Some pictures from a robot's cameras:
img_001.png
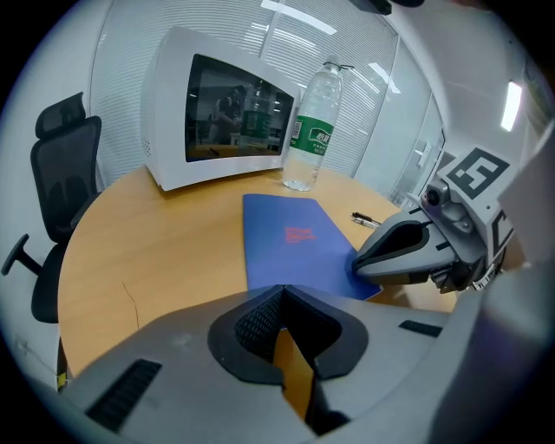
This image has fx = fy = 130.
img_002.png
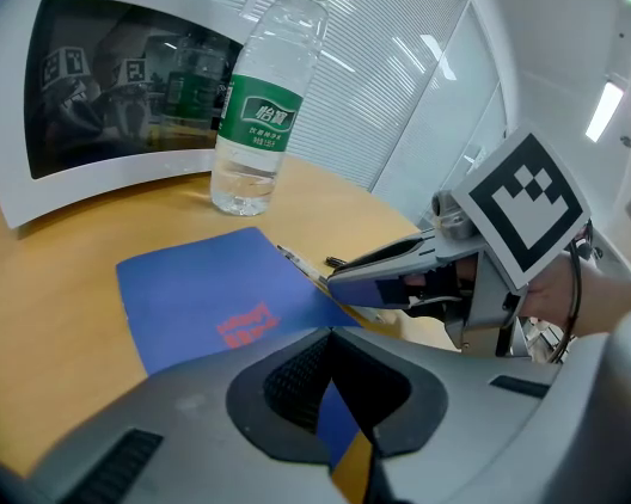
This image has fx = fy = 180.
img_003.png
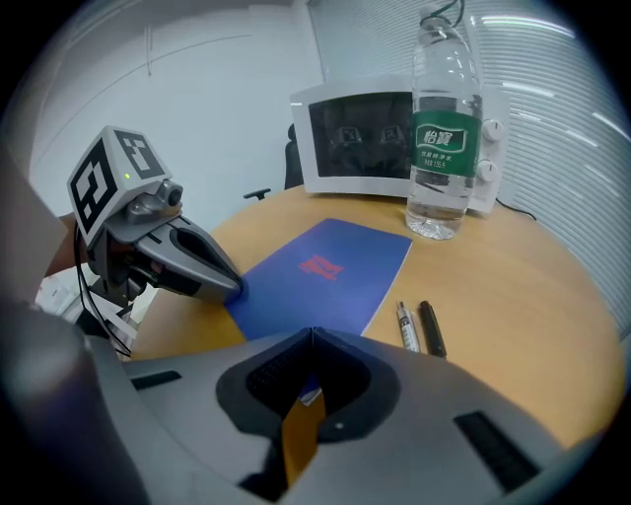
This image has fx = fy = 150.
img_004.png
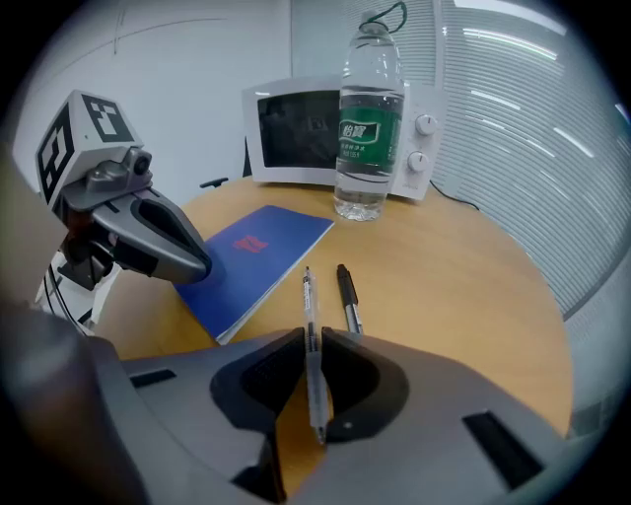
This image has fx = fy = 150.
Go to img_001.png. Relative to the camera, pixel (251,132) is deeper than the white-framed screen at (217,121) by 7 centimetres.
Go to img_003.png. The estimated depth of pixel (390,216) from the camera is 25 centimetres.
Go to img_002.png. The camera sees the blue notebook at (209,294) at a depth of 13 centimetres.
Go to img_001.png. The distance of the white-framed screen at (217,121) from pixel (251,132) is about 8 centimetres.
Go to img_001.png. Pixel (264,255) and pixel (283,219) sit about 7 centimetres from each other.
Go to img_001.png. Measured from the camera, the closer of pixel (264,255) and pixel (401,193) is pixel (264,255).
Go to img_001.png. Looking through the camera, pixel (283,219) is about 20 centimetres away.
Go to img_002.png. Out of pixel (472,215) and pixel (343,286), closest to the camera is pixel (472,215).
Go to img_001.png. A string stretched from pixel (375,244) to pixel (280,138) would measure 33 centimetres.
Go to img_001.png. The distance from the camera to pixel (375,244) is 13 centimetres.
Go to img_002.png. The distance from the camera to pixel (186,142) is 19 centimetres.
